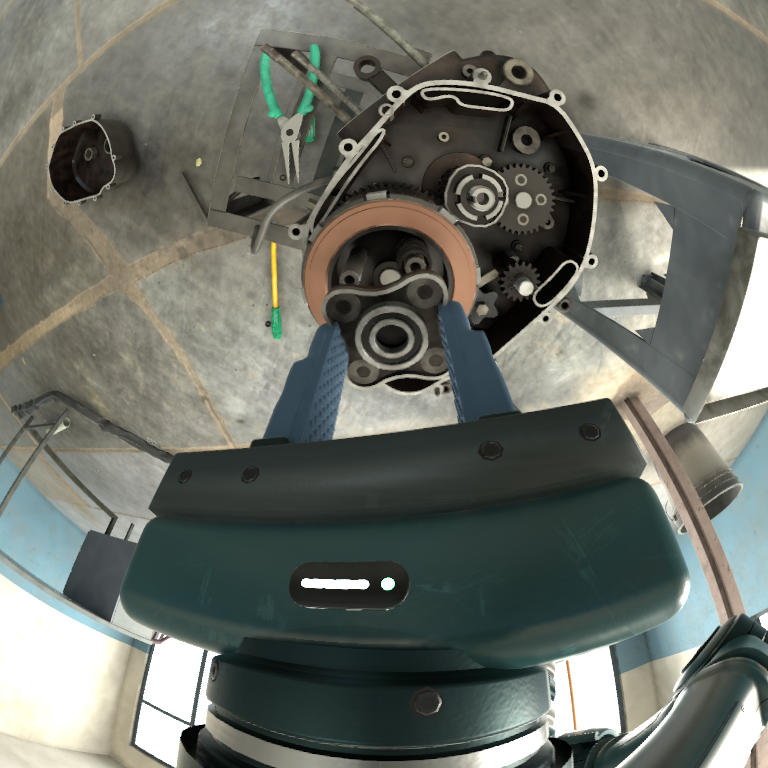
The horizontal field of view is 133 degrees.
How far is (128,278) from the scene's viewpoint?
2.245 ft

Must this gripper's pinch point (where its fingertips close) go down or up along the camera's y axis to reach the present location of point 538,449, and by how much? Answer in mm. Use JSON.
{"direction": "down", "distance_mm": 37}

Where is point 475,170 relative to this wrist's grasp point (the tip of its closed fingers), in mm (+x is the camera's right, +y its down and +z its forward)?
(53, -107, 19)

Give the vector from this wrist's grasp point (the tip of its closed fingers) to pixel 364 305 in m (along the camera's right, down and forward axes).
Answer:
(-0.012, -0.010, -0.009)

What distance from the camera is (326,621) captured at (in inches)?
1.54

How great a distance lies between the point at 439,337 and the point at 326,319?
52 mm

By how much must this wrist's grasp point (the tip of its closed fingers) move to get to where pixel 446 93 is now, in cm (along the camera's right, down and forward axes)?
(3.9, -17.1, 0.9)

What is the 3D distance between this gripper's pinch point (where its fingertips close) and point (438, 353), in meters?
0.03

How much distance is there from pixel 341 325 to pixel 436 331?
0.143 ft

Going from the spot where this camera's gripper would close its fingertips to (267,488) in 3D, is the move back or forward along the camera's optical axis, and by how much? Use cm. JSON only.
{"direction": "back", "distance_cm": 8.8}

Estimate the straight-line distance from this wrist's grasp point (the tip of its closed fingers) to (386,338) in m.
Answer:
0.006

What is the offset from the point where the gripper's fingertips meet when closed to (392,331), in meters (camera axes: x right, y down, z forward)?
(0.001, 0.000, 0.002)

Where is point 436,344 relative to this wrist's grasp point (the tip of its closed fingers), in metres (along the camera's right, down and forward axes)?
(0.021, 0.006, 0.002)

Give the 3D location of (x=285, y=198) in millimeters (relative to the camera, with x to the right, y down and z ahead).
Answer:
(-86, -162, 250)

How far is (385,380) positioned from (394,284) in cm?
5.0

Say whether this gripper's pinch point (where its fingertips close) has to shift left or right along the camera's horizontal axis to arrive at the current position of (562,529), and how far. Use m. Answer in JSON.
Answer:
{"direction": "right", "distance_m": 0.024}

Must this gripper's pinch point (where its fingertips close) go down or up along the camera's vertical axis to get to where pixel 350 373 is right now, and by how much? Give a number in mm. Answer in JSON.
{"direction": "down", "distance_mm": 20}

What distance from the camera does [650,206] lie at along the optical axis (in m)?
0.52

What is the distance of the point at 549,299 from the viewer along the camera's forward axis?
245mm

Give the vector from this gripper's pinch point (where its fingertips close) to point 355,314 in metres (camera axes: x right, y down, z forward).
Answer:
(-0.016, -0.006, -0.007)
